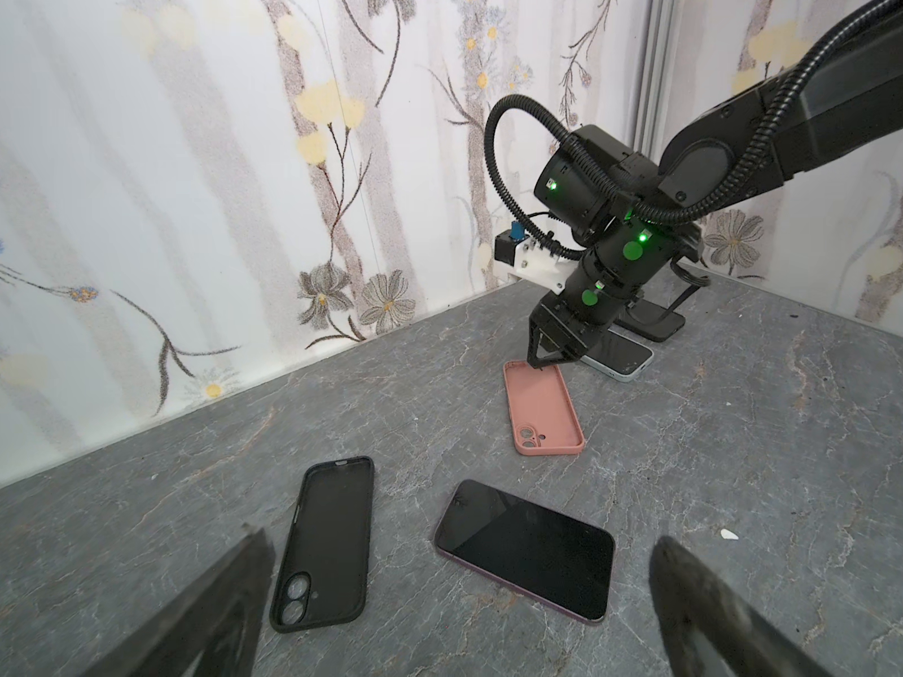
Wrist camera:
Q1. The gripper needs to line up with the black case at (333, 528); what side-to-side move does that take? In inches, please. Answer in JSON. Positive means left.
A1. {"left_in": 4.6}

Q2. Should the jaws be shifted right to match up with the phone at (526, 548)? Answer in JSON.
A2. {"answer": true}

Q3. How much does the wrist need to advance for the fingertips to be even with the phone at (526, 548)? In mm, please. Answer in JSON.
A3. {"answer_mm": 151}

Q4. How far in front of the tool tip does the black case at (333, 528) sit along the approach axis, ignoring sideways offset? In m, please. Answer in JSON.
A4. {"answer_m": 0.185}

